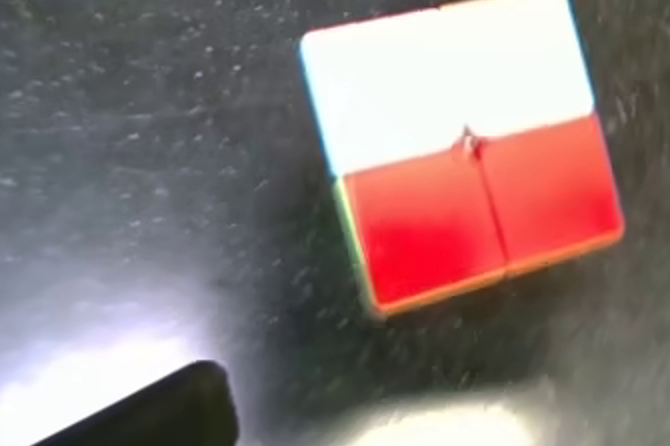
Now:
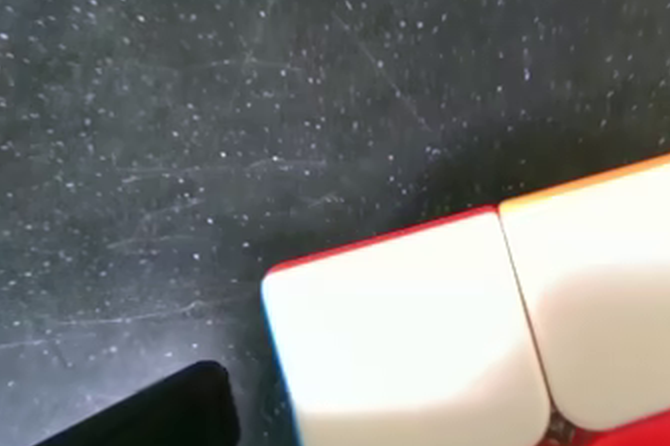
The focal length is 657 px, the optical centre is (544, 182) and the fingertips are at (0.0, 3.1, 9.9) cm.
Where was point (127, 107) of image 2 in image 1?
out of view
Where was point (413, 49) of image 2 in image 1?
out of view
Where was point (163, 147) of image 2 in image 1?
out of view
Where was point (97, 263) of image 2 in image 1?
[121, 74]
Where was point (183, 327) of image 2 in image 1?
[189, 124]
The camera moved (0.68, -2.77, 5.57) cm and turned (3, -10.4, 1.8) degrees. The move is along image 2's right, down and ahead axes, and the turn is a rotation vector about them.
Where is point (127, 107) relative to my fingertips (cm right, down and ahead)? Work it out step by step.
In image 1: out of view, so can't triangulate
Depth by eye ≈ 11.4 cm
Right of the camera = (x - centre x) * depth / focal length = (127 - 544) * 11.4 / 657 = -7.2 cm
Down from the camera = (y - centre y) * depth / focal length = (107 - 182) * 11.4 / 657 = -1.3 cm
From the fingertips = (right, down, depth) - fingertips = (-7.2, -1.3, 11.4) - (0.0, 3.1, 9.9) = (-7.2, -4.4, 1.5) cm
Would closing now pinch that exact spot? no
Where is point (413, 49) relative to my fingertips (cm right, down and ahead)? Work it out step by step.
In image 1: out of view, so can't triangulate
Depth by eye ≈ 12.0 cm
Right of the camera = (x - centre x) * depth / focal length = (413 - 544) * 12.0 / 657 = -2.4 cm
Down from the camera = (y - centre y) * depth / focal length = (49 - 182) * 12.0 / 657 = -2.4 cm
From the fingertips = (right, down, depth) - fingertips = (-2.4, -2.4, 12.0) - (0.0, 3.1, 9.9) = (-2.4, -5.5, 2.1) cm
Would closing now pinch that exact spot? no
